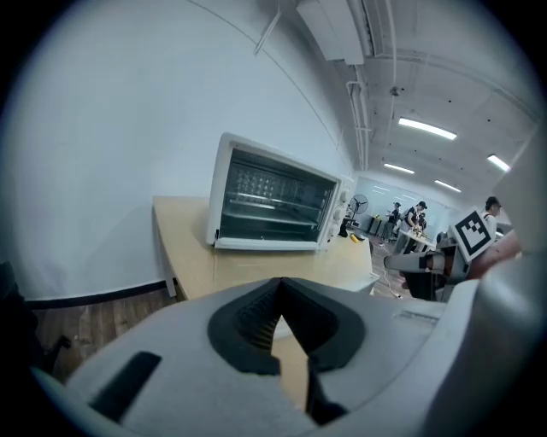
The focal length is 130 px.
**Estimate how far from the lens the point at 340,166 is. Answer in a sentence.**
It's roughly 329.1 cm from the lens.

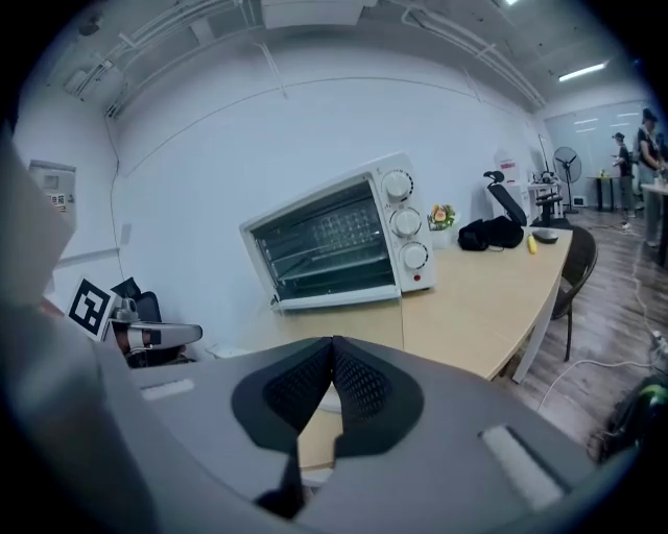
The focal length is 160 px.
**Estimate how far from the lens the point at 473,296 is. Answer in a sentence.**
It's roughly 22.8 cm from the lens.

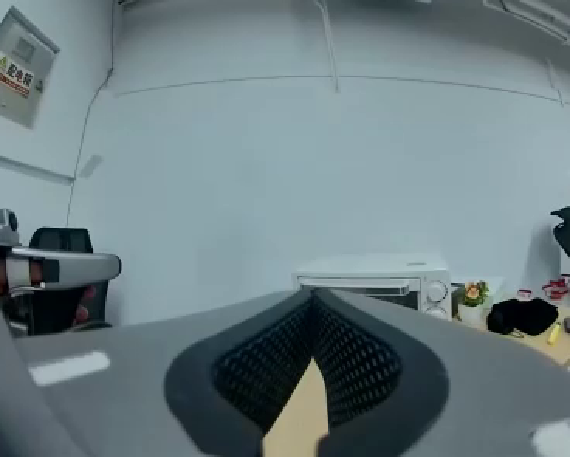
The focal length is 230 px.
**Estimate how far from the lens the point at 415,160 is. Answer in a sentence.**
It's roughly 132.7 cm from the lens.

